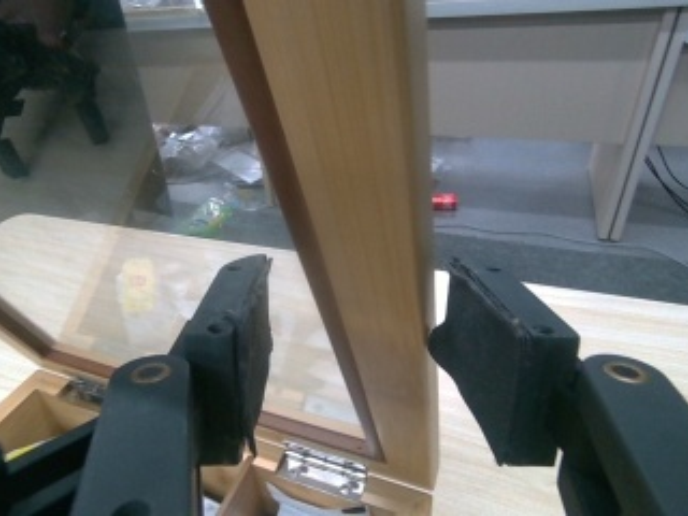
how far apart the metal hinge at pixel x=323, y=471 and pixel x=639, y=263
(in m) ~1.53 m
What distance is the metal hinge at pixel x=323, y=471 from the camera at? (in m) ~0.20 m
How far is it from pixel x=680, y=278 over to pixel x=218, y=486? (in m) ~1.55 m
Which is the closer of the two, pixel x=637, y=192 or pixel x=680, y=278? pixel x=680, y=278
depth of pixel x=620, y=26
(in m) ~1.21 m
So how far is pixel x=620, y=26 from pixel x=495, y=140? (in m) ~1.01 m
